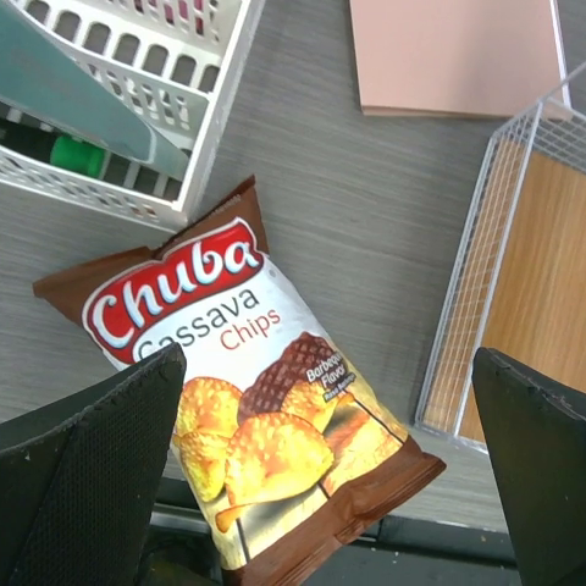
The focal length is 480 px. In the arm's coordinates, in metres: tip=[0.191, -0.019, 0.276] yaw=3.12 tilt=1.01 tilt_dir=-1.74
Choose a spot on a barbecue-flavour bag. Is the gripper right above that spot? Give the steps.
Barbecue-flavour bag: pixel (287, 446)
Going straight down, the gripper lands at: (273, 353)
Error right in the picture ≈ 0.009 m
Error up in the picture ≈ -0.059 m
Picture right, in the arm's axes = (cos(yaw), sin(yaw)) = (cos(3.12), sin(3.12)) = (-1.000, 0.022)
Picture up, in the arm's axes = (-sin(yaw), cos(yaw)) = (-0.022, -1.000)
Move = error right × picture right + error up × picture up = 0.009 × (-1.000, 0.022) + (-0.059) × (-0.022, -1.000) = (-0.008, 0.059) m
Goal = tip + move = (0.191, -0.019) + (-0.008, 0.059) = (0.183, 0.040) m
Distance to move = √((-0.008)² + 0.059²) = 0.060 m
Lined up (within 0.02 m)? 0.060 ≥ 0.02, so no
